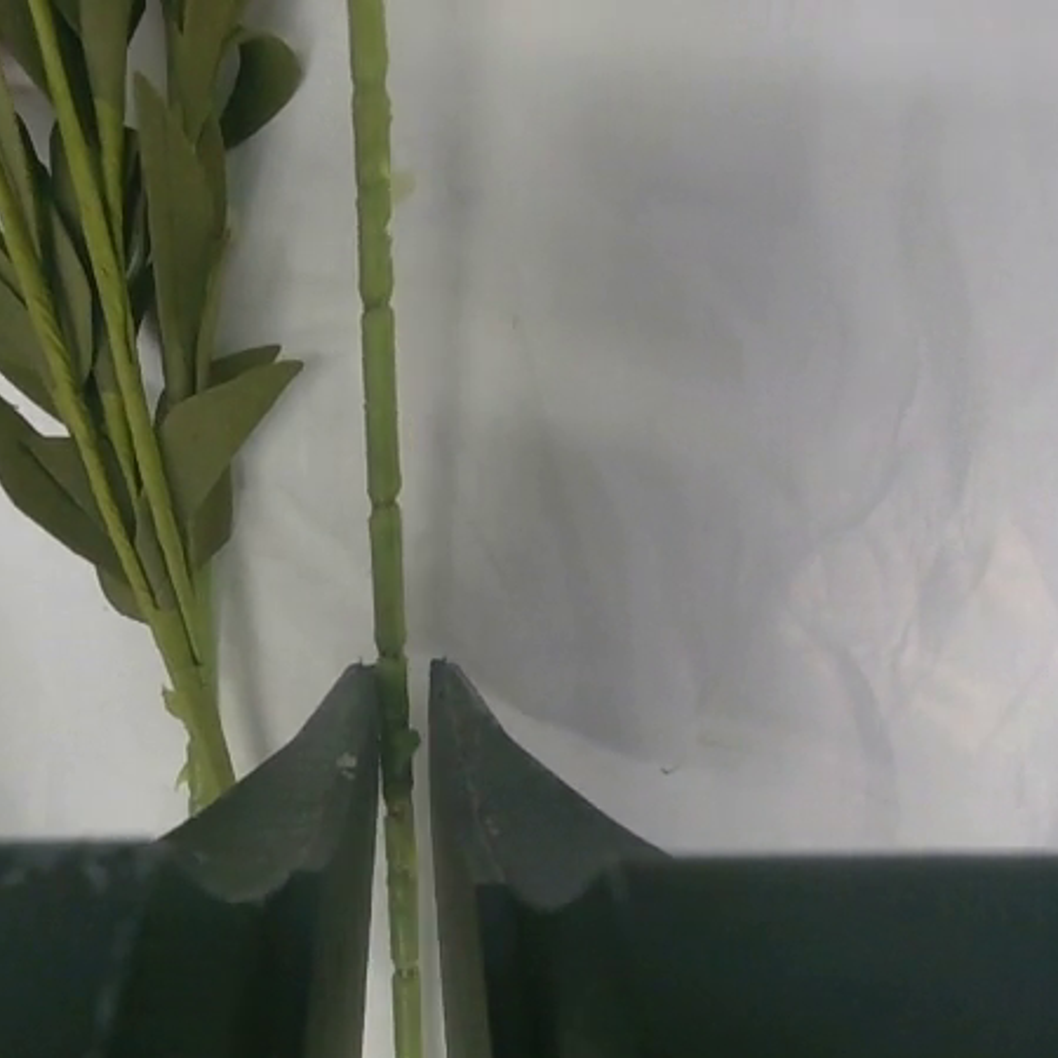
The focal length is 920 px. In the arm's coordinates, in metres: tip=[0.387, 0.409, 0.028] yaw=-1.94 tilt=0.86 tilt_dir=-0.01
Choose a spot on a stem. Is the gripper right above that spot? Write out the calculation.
Stem: pixel (365, 52)
Going straight down, the gripper lands at: (416, 678)
Error right in the picture ≈ -0.008 m
Error up in the picture ≈ 0.102 m
Picture right, in the arm's axes = (cos(yaw), sin(yaw)) = (cos(-1.94), sin(-1.94)) = (-0.361, -0.933)
Picture up, in the arm's axes = (-sin(yaw), cos(yaw)) = (0.933, -0.361)
Move = error right * picture right + error up * picture up = -0.008 * (-0.361, -0.933) + 0.102 * (0.933, -0.361) = (0.098, -0.029) m
New position = tip + move = (0.387, 0.409) + (0.098, -0.029) = (0.485, 0.380) m
Distance to move = sqrt(0.098^2 + (-0.029)^2) = 0.102 m
Lined up (within 0.02 m)? 0.102 >= 0.02, so no
